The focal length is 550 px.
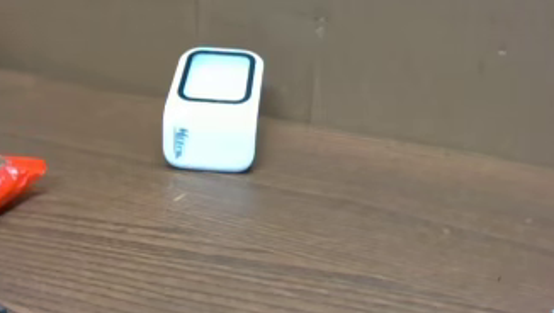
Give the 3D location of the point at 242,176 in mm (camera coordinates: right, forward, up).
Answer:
(-34, 536, -19)

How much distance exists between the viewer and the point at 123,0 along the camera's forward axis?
2.256ft

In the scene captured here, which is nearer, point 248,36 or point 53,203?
point 53,203

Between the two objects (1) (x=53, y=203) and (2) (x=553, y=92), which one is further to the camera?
(2) (x=553, y=92)

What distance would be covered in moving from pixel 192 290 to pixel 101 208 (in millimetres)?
135

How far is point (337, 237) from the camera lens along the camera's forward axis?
45.3 cm

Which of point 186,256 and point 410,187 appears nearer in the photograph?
point 186,256

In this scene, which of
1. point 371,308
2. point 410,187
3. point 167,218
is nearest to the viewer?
point 371,308

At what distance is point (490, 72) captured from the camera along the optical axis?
22.60 inches

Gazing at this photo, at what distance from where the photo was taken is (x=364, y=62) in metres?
0.614

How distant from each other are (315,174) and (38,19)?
46.6 cm

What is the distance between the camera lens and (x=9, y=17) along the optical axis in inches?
30.08

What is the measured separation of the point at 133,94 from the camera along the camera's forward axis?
716 millimetres

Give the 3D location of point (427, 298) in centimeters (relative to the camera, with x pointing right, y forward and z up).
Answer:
(10.6, 39.3, -10.0)

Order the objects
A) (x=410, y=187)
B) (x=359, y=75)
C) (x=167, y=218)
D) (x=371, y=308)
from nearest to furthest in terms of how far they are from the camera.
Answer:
(x=371, y=308), (x=167, y=218), (x=410, y=187), (x=359, y=75)

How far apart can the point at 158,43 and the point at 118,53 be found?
0.219 feet

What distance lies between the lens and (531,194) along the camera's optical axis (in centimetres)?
53.5

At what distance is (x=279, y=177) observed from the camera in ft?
1.763

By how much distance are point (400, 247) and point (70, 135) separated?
371 mm

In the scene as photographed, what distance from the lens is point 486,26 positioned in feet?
1.829

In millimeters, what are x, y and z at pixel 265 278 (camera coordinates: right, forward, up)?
(-8, 401, -87)

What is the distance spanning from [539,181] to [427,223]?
162mm

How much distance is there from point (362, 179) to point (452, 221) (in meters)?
0.097
